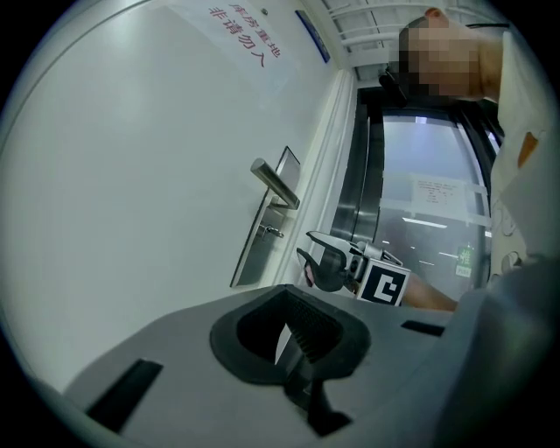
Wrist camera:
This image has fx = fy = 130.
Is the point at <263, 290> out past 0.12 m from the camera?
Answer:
No.
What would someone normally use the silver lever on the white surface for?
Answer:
It is a handle normally used for opening and closing the door.
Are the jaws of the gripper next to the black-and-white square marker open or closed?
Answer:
The jaws of that gripper are open, with a gap between them.
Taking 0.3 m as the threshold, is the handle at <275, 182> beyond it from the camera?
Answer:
No.
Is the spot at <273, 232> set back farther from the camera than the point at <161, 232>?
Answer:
Yes.
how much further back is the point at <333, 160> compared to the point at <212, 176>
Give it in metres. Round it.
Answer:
Approx. 0.22 m.
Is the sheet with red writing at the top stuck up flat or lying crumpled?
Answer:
It is stuck up flat on the white surface.
